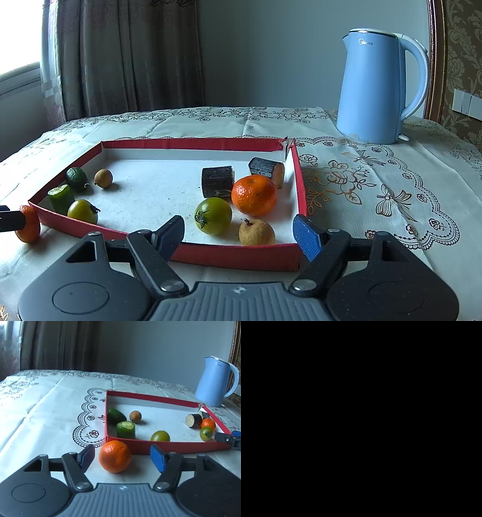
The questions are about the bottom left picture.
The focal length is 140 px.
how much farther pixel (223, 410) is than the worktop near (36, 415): 26 cm
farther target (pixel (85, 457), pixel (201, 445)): Pixel (201, 445)
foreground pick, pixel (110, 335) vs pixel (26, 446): Pixel (26, 446)
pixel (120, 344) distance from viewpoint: 112 cm
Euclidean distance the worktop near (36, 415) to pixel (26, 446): 10 cm
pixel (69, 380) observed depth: 46 cm
